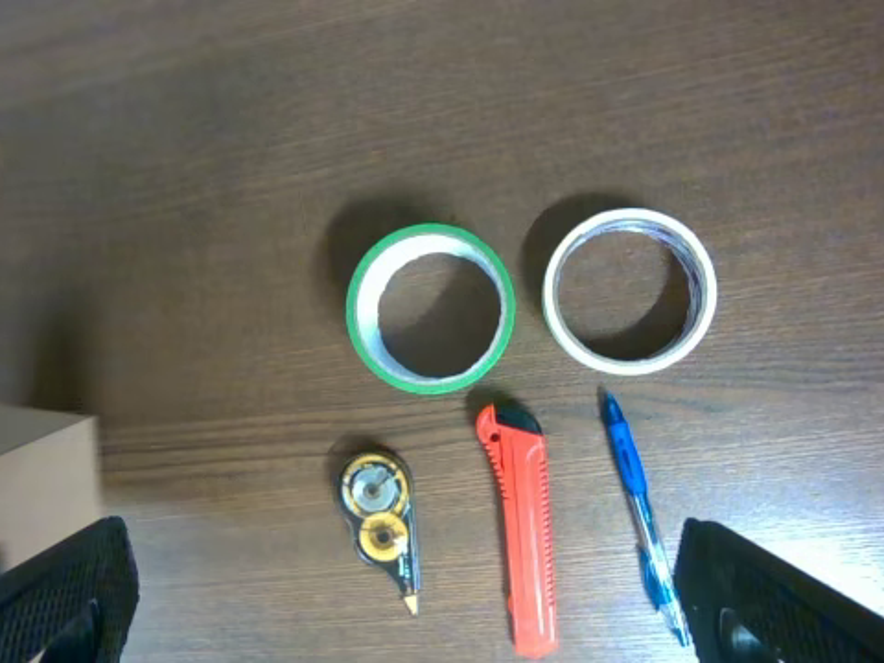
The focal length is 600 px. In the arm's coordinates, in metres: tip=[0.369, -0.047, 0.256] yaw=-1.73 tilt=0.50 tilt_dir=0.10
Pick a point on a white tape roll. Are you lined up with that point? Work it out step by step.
White tape roll: at (643, 221)
Spot straight below the gripper: (474, 413)
Error right in the picture ≈ 0.094 m
Error up in the picture ≈ 0.108 m
Picture right, in the arm's axes = (cos(yaw), sin(yaw)) = (cos(-1.73), sin(-1.73)) = (-0.159, -0.987)
Picture up, in the arm's axes = (-sin(yaw), cos(yaw)) = (0.987, -0.159)
Move = error right × picture right + error up × picture up = 0.094 × (-0.159, -0.987) + 0.108 × (0.987, -0.159) = (0.092, -0.110) m
New position = tip + move = (0.369, -0.047) + (0.092, -0.110) = (0.461, -0.157) m
Length of the move = √(0.092² + (-0.110)²) = 0.143 m
Lined up (within 0.02 m)? 0.143 ≥ 0.02, so no
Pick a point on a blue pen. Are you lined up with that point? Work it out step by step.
Blue pen: at (656, 564)
Spot straight below the gripper: (474, 413)
Error right in the picture ≈ 0.102 m
Error up in the picture ≈ -0.083 m
Picture right, in the arm's axes = (cos(yaw), sin(yaw)) = (cos(-1.73), sin(-1.73)) = (-0.159, -0.987)
Picture up, in the arm's axes = (-sin(yaw), cos(yaw)) = (0.987, -0.159)
Move = error right × picture right + error up × picture up = 0.102 × (-0.159, -0.987) + (-0.083) × (0.987, -0.159) = (-0.098, -0.087) m
New position = tip + move = (0.369, -0.047) + (-0.098, -0.087) = (0.271, -0.134) m
Length of the move = √((-0.098)² + (-0.087)²) = 0.131 m
Lined up (within 0.02 m)? 0.131 ≥ 0.02, so no
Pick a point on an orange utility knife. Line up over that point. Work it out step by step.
Orange utility knife: at (512, 439)
Spot straight below the gripper: (474, 413)
Error right in the picture ≈ 0.022 m
Error up in the picture ≈ -0.013 m
Picture right, in the arm's axes = (cos(yaw), sin(yaw)) = (cos(-1.73), sin(-1.73)) = (-0.159, -0.987)
Picture up, in the arm's axes = (-sin(yaw), cos(yaw)) = (0.987, -0.159)
Move = error right × picture right + error up × picture up = 0.022 × (-0.159, -0.987) + (-0.013) × (0.987, -0.159) = (-0.016, -0.020) m
New position = tip + move = (0.369, -0.047) + (-0.016, -0.020) = (0.353, -0.067) m
Length of the move = √((-0.016)² + (-0.020)²) = 0.026 m
Lined up already (within 0.02 m)? 0.026 ≥ 0.02, so no
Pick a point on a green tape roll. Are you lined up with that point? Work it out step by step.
Green tape roll: at (422, 240)
Spot straight below the gripper: (474, 413)
Error right in the picture ≈ -0.026 m
Error up in the picture ≈ 0.097 m
Picture right, in the arm's axes = (cos(yaw), sin(yaw)) = (cos(-1.73), sin(-1.73)) = (-0.159, -0.987)
Picture up, in the arm's axes = (-sin(yaw), cos(yaw)) = (0.987, -0.159)
Move = error right × picture right + error up × picture up = -0.026 × (-0.159, -0.987) + 0.097 × (0.987, -0.159) = (0.100, 0.010) m
New position = tip + move = (0.369, -0.047) + (0.100, 0.010) = (0.469, -0.037) m
Length of the move = √(0.100² + 0.010²) = 0.100 m
Lined up (within 0.02 m)? 0.100 ≥ 0.02, so no
